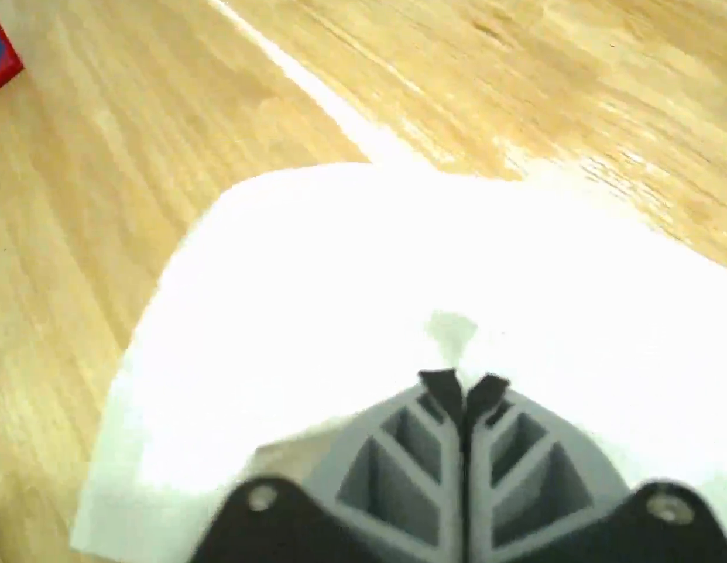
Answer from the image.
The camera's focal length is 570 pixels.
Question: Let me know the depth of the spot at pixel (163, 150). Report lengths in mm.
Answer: 190

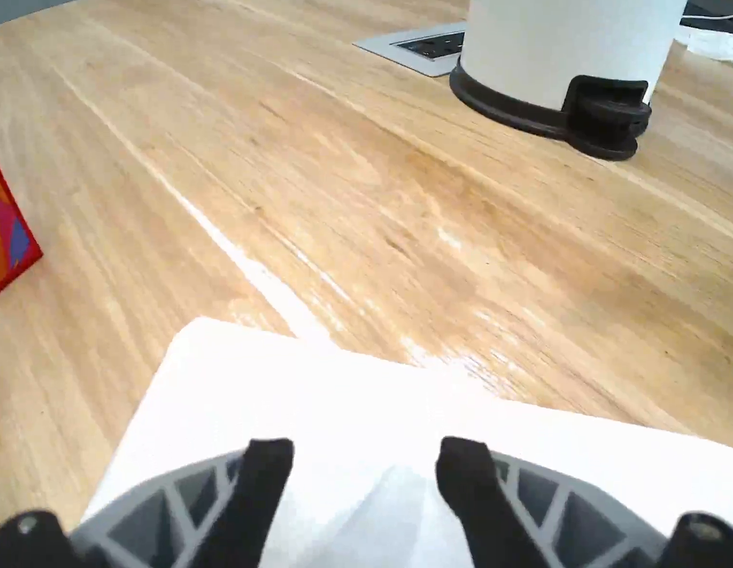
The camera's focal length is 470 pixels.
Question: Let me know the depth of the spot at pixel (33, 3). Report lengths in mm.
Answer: 687

